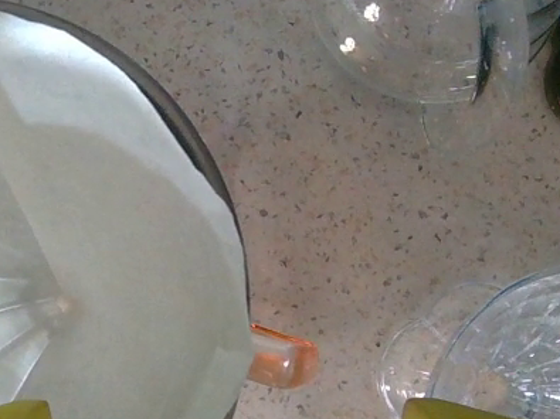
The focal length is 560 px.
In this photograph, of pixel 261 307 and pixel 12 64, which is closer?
pixel 12 64

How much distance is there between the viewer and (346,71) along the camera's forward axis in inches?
10.33

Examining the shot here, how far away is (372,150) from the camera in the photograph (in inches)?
10.19

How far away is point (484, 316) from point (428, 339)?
0.083 meters

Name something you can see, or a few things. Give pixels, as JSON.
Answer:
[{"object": "clear plastic dripper", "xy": [556, 344]}]

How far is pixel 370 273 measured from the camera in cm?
25.2

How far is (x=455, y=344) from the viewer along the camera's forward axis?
0.171 m

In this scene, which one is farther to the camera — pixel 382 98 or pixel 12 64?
pixel 382 98

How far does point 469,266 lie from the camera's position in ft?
0.837

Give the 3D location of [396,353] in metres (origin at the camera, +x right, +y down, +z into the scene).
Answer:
(0.050, 0.063, 0.249)

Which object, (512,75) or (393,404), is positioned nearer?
(512,75)

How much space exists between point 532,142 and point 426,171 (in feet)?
0.163

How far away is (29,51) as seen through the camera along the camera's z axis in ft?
0.267

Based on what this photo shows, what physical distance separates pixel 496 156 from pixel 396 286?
0.075 m

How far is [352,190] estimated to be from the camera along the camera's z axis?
0.841 ft

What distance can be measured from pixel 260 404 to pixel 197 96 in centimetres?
14.2

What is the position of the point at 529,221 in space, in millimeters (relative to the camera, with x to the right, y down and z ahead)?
(110, 6, 259)

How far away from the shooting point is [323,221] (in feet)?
0.833
